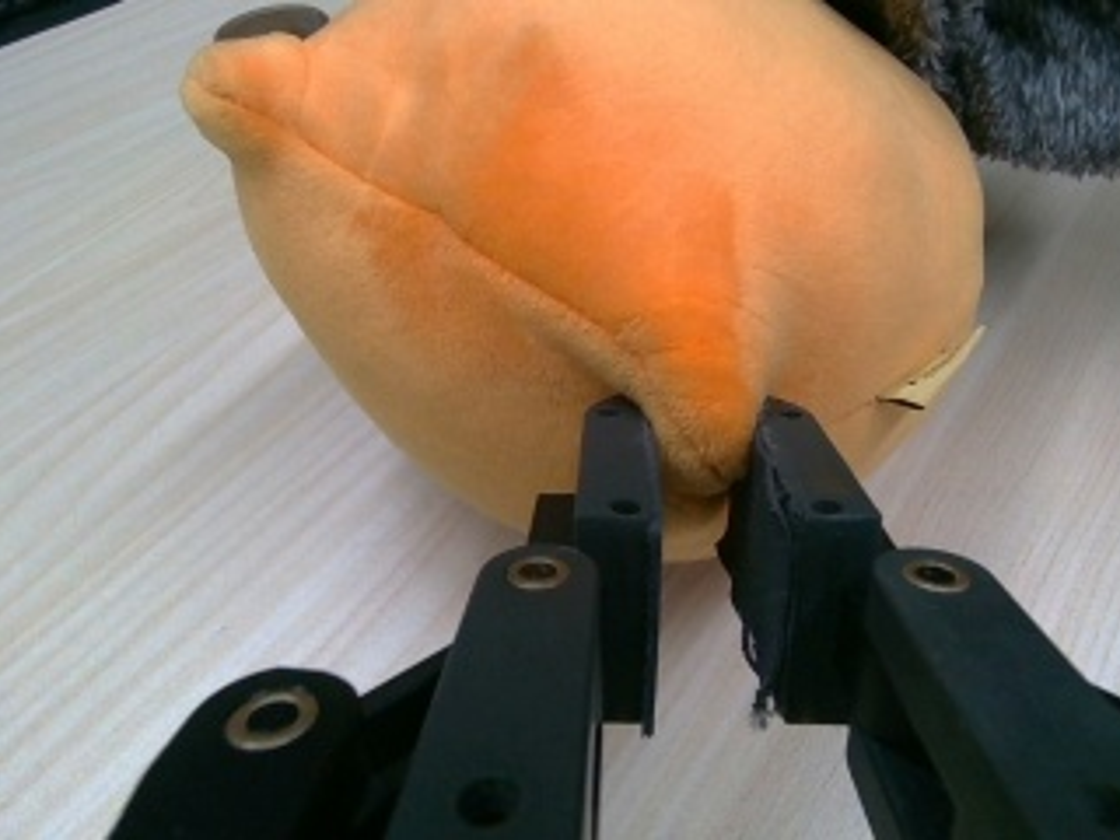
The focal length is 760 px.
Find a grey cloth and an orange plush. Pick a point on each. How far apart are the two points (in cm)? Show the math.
Grey cloth: at (1055, 75), depth ~ 16.6 cm
Orange plush: at (593, 201), depth ~ 11.1 cm
Offset across the image ~ 10.9 cm
Depth offset = 16.6 - 11.1 = 5.5 cm
Distance = sqrt(offset across the image**2 + depth offset**2) = sqrt(10.9**2 + 5.5**2) = 12.2 cm
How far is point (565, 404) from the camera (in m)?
0.102
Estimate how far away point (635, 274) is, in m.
0.100
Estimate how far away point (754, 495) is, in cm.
9.1
